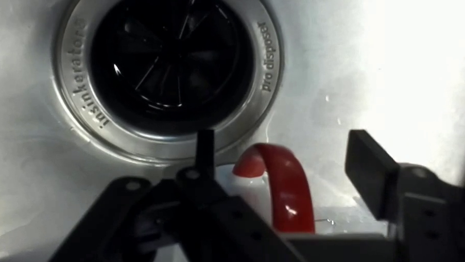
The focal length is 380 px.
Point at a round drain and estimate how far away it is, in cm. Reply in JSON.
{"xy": [169, 55], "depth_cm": 21.6}
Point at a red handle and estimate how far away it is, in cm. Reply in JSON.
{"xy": [265, 157], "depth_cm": 16.2}
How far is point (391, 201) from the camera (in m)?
0.129
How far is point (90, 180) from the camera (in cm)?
22.5
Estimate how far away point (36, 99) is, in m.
0.197
